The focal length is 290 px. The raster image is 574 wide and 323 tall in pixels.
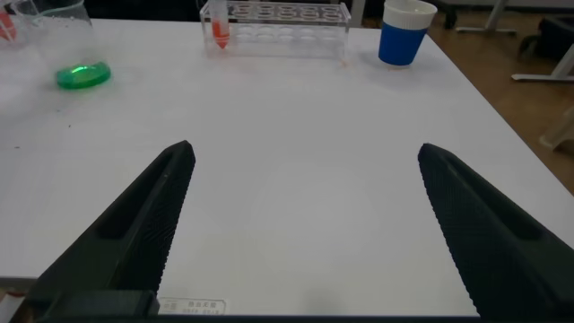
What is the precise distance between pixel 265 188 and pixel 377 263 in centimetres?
12.5

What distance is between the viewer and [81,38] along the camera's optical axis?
0.382m

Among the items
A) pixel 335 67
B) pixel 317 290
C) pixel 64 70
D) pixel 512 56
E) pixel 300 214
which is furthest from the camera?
pixel 512 56

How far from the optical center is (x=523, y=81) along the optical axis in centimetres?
200.0

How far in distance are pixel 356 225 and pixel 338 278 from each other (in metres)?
0.055

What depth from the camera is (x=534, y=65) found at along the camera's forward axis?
85.39 inches

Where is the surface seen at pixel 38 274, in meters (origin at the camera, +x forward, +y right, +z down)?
(0.225, -0.192, 0.086)

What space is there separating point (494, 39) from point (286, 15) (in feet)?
9.398

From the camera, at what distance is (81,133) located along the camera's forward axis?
35.0cm

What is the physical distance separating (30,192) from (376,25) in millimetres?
2974

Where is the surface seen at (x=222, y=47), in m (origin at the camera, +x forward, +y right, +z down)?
(0.504, -0.107, -0.204)

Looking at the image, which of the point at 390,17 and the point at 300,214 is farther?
the point at 390,17

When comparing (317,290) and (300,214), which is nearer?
(317,290)

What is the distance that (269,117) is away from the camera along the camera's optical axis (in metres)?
0.384

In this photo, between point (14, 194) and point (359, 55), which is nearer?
point (14, 194)

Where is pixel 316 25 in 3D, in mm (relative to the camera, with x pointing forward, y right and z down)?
(497, 54, -238)

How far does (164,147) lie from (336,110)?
22.6 centimetres

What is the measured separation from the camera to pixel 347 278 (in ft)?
0.765

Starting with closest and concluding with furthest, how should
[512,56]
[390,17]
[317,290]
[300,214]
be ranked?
[317,290]
[300,214]
[390,17]
[512,56]

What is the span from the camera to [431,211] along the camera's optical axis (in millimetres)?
282

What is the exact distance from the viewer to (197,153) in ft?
1.084

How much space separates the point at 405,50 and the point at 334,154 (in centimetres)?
25.3

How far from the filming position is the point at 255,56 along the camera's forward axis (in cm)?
50.9
